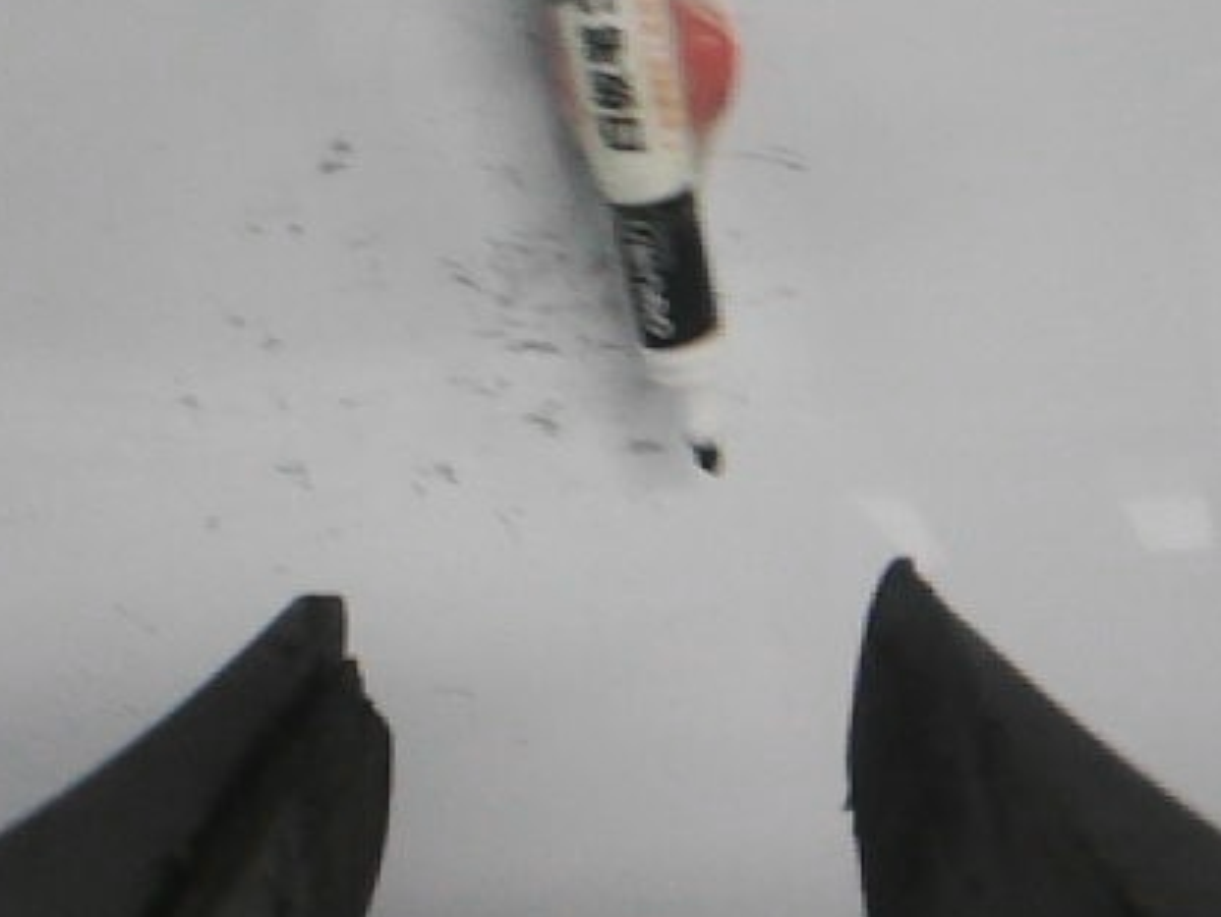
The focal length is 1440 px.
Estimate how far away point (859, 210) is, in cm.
25.8
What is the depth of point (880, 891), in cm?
11.7
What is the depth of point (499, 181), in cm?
25.5
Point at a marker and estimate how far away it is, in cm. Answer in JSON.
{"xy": [617, 28], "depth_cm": 21.3}
